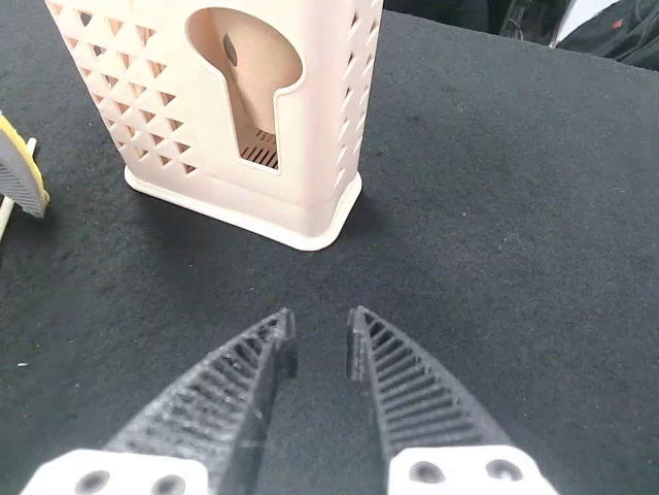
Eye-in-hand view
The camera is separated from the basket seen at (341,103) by 203mm.
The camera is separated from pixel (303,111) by 196mm.
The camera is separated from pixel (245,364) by 108mm.
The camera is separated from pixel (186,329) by 230mm.
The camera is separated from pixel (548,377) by 221mm.
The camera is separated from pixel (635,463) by 202mm.
